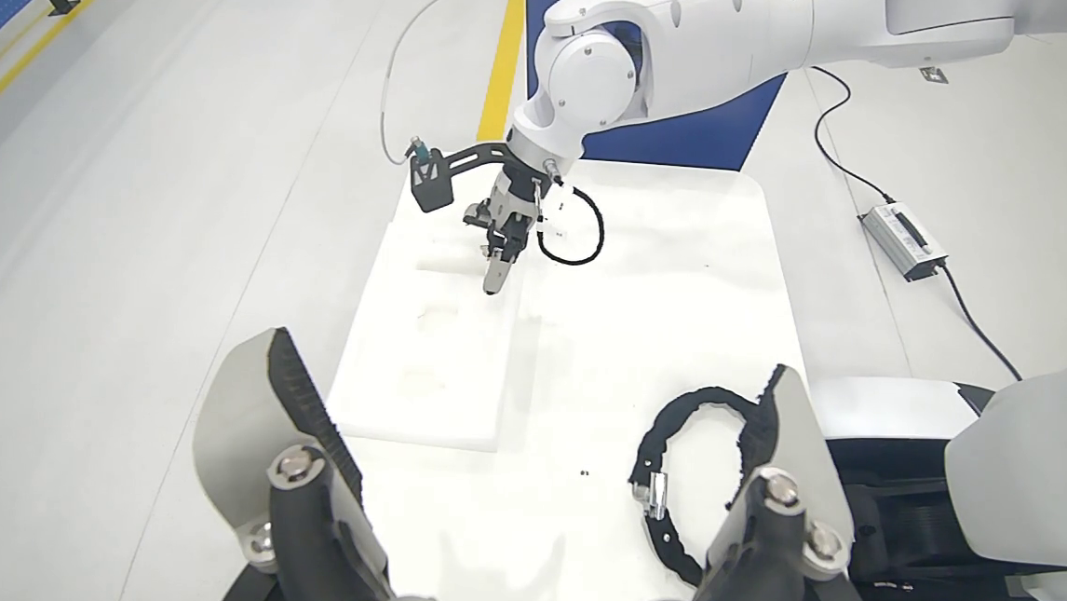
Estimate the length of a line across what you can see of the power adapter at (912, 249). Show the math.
Actual size ≈ 28.7 cm
Edges: (878, 206), (932, 274)
Apparent size = √((932 - 878)² + (274 - 206)²) = 87 px
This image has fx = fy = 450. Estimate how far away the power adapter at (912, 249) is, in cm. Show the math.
Depth = focal length × actual size / apparent size = 450 × 28.7 / 87 = 148.4 cm
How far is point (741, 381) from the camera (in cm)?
57.3
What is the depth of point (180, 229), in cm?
144.4
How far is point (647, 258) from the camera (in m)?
0.668
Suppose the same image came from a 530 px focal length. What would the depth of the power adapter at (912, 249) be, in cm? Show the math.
Depth = focal length × actual size / apparent size = 530 × 28.7 / 87 = 174.8 cm
